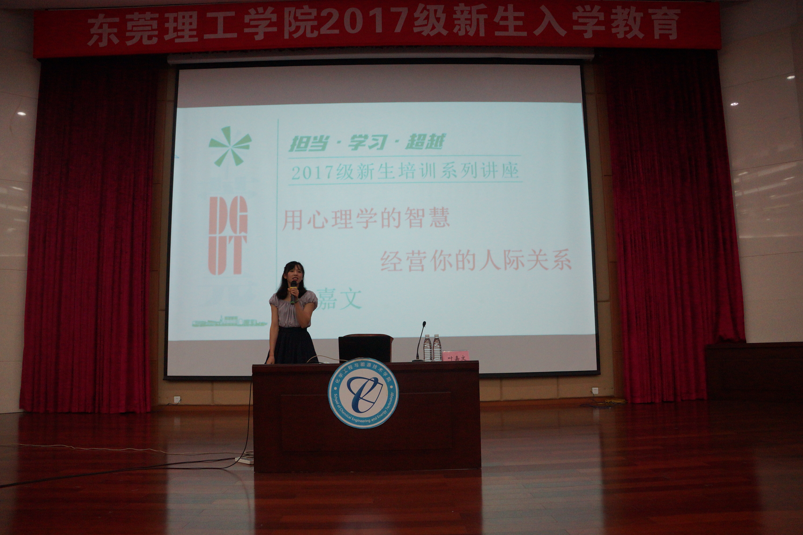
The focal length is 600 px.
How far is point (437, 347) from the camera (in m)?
4.556
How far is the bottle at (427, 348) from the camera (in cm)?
458.8
